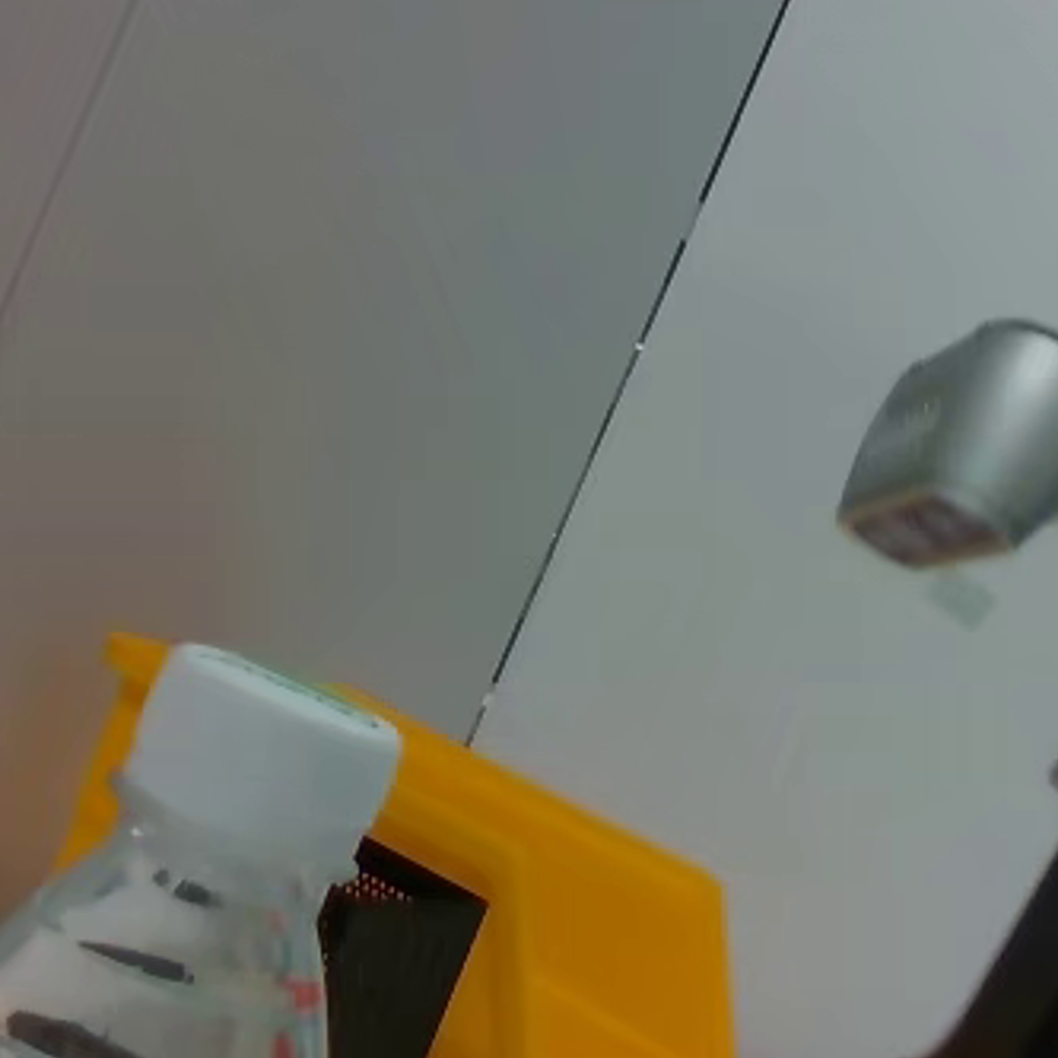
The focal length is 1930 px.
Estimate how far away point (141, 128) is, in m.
0.640
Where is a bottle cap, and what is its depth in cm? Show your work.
Position in the image: (265, 760)
Opposite edges: (144, 715), (376, 811)
Span in the image = √((376 - 144)² + (811 - 715)²) = 251 px
Real span ≈ 3.0 cm
Depth = focal length · real span / span in the image = 1930 · 3.0 / 251 = 23.1 cm
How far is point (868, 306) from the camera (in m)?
0.943
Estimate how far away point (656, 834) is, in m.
0.947
